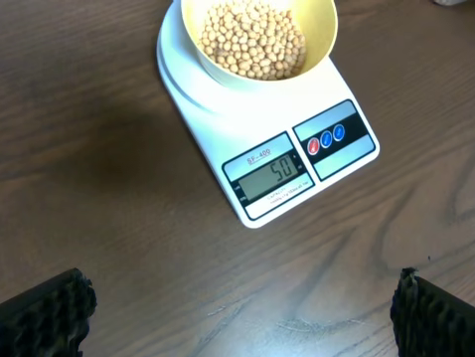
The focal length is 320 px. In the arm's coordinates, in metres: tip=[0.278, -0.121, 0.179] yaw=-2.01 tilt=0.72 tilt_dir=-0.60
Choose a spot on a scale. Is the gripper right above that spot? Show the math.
Scale: pixel (226, 149)
Spot straight below the gripper: (214, 274)
Gap right in the image: about 0.006 m
Gap up in the image: about 0.103 m
Image right, in the arm's axes = (cos(yaw), sin(yaw)) = (cos(-2.01), sin(-2.01)) = (-0.425, -0.905)
Image up, in the arm's axes = (-sin(yaw), cos(yaw)) = (0.905, -0.425)
Move = gap right * image right + gap up * image up = 0.006 * (-0.425, -0.905) + 0.103 * (0.905, -0.425) = (0.091, -0.049) m
Target = tip + move = (0.278, -0.121) + (0.091, -0.049) = (0.369, -0.170) m
Length of the move = sqrt(0.091^2 + (-0.049)^2) = 0.103 m
Lined up (within 0.02 m)? 0.103 >= 0.02, so no
